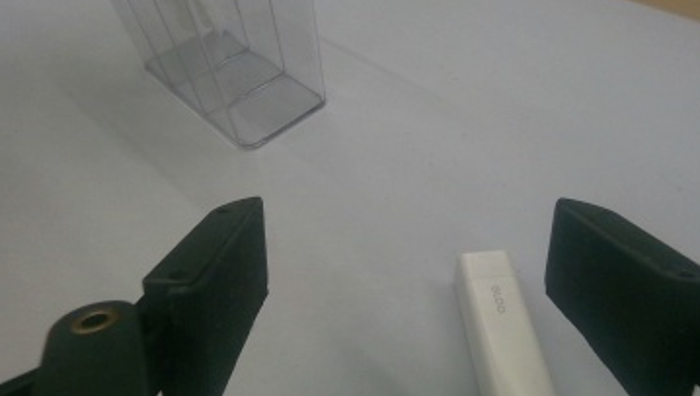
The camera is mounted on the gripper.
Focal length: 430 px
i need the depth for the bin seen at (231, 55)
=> 7.5 in
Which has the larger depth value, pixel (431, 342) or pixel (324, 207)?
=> pixel (324, 207)
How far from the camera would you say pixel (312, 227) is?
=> 7.7 in
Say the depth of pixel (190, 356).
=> 2.6 in
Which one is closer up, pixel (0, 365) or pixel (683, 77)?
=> pixel (0, 365)
